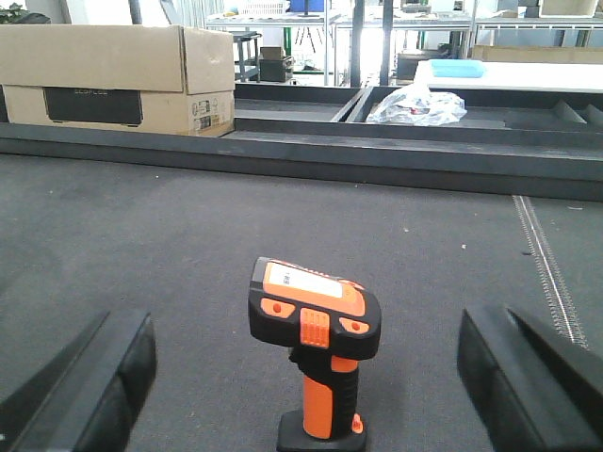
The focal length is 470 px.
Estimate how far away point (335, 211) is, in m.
0.847
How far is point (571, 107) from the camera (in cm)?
174.5
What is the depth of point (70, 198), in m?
0.936
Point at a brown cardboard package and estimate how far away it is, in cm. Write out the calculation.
Location: (116, 77)
Edge pixels: (116, 129), (117, 26)
Size in the image = √((117 − 116)² + (129 − 26)²) = 103 px
Real size ≈ 22.5 cm
Depth = focal length × real size ÷ size in the image = 470 × 22.5 ÷ 103 = 102.7 cm
